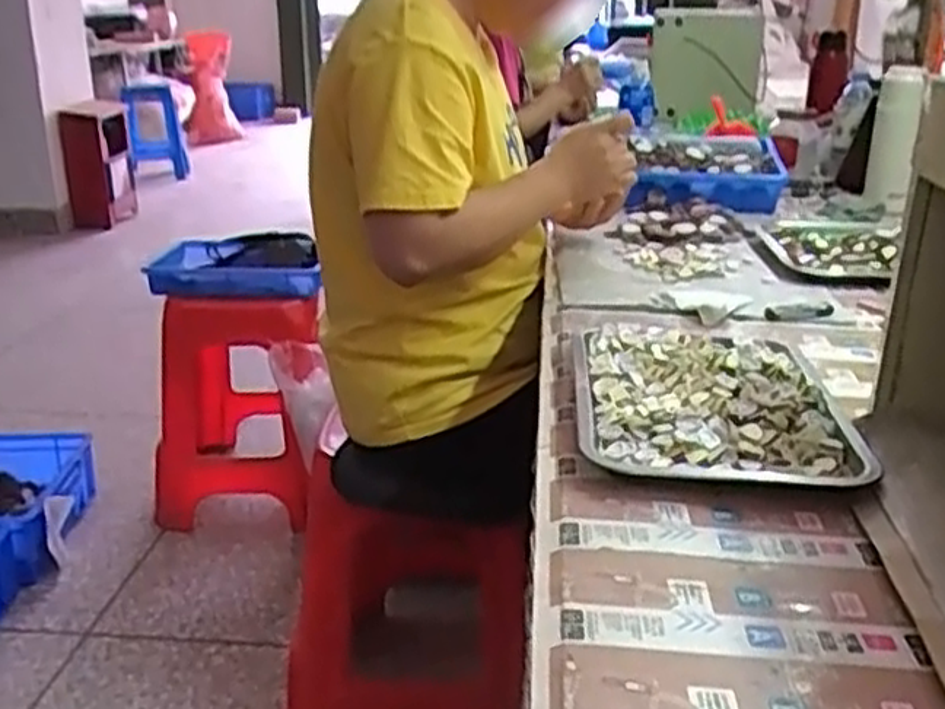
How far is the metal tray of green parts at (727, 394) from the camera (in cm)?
82.1
